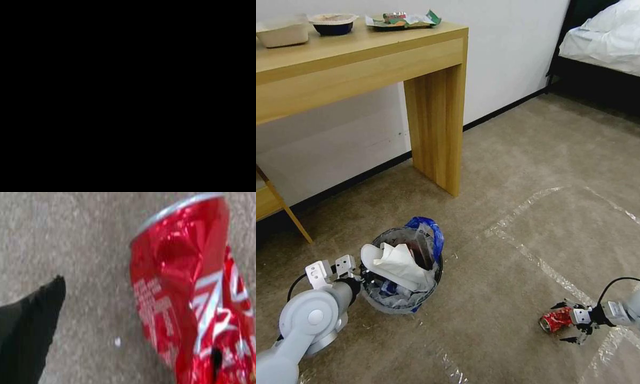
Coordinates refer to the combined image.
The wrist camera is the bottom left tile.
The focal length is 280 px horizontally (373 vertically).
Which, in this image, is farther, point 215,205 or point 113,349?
point 113,349

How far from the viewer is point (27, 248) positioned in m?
0.17

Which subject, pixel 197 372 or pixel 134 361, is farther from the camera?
pixel 134 361

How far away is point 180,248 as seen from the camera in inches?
4.71

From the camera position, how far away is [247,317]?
0.14 m

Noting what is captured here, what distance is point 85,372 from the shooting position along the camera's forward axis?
0.16 metres

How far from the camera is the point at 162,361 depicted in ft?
0.52

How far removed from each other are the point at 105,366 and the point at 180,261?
6.7 centimetres

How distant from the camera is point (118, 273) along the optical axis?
0.17 m

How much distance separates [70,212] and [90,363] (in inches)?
2.77

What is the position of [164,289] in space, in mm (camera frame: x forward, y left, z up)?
(126, -17, 0)

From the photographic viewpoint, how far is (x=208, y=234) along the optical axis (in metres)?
0.12

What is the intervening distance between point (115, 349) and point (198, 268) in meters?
0.07

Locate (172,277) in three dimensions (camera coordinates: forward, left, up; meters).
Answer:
(0.121, -0.020, 0.004)

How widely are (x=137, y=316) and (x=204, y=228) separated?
0.06 m

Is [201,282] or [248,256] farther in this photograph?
[248,256]

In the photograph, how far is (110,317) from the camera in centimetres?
16.3

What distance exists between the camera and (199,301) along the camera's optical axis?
0.12 m

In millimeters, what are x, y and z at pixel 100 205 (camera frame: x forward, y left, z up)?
(175, 17, 38)
